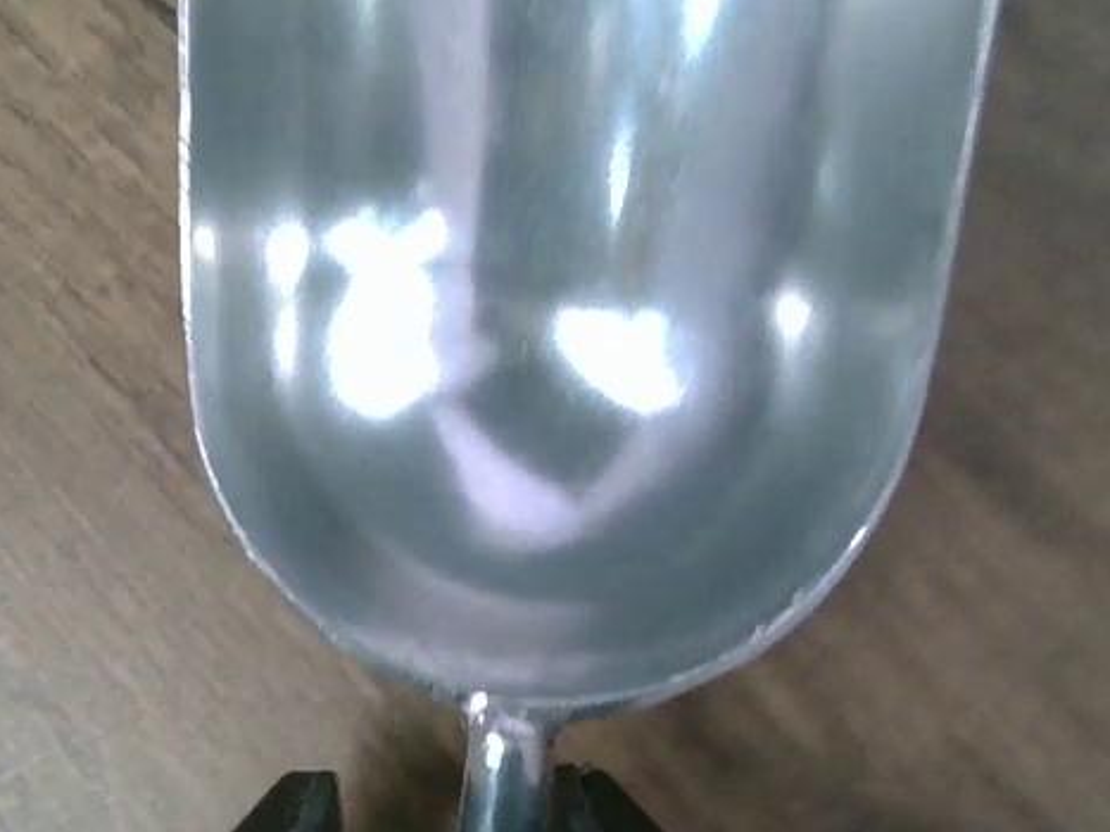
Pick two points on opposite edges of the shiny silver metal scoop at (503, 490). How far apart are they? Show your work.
Physical size ≈ 7.5 cm
Edge pixels: (217, 490), (890, 490)
Size in the image = 890 - 217 = 673 px
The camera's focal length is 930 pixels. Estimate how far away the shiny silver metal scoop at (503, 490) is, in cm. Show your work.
Distance from the camera = focal length · physical size / size in the image = 930 · 7.5 / 673 = 10.4 cm
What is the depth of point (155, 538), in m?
0.111
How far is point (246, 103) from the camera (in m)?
0.118
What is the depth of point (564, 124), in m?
0.110
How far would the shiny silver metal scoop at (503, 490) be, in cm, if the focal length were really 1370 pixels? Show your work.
Distance from the camera = focal length · physical size / size in the image = 1370 · 7.5 / 673 = 15.3 cm
